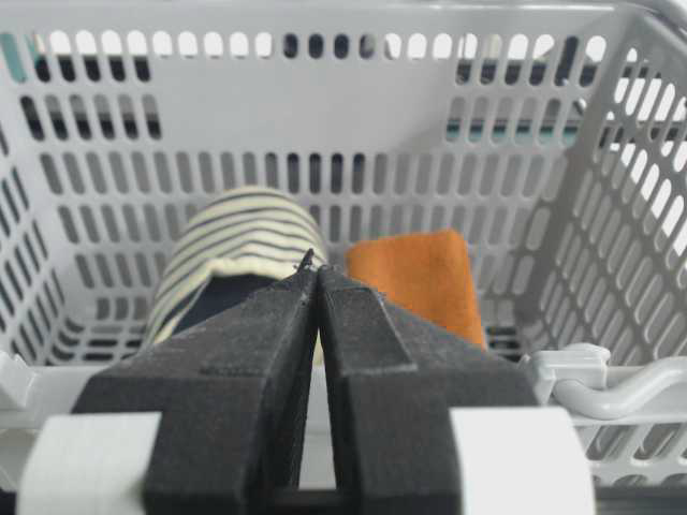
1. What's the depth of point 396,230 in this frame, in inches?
19.9 inches, roughly.
